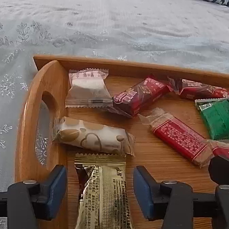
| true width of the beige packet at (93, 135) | 23 mm. |
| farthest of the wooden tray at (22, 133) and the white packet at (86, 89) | The white packet. |
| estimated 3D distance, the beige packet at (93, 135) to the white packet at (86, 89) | 64 mm. |
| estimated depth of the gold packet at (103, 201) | 159 mm. |
